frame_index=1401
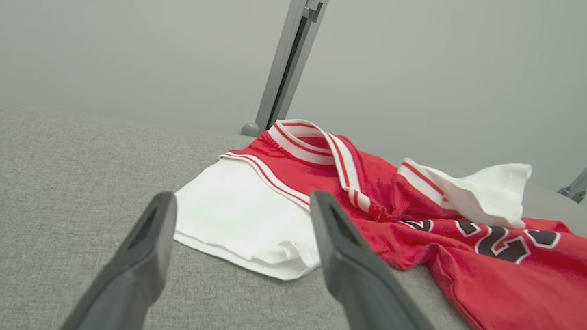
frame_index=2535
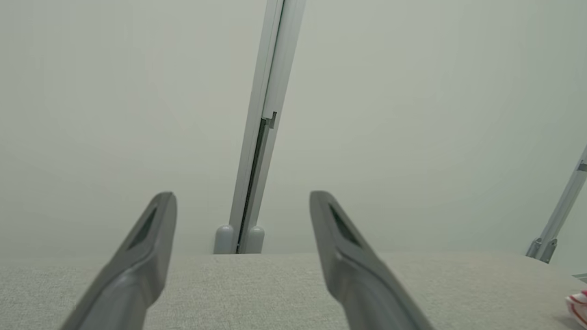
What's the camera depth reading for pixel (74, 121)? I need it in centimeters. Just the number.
53.6

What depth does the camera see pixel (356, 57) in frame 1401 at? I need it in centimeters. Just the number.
71.5

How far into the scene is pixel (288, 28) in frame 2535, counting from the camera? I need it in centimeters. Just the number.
63.6

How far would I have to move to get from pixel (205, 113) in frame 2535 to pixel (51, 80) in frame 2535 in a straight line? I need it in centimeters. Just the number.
26.1

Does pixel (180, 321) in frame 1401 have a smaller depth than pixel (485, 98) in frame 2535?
yes

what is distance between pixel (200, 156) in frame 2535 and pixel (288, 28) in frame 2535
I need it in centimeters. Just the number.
29.4

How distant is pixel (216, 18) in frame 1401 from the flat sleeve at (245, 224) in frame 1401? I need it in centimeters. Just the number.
48.1

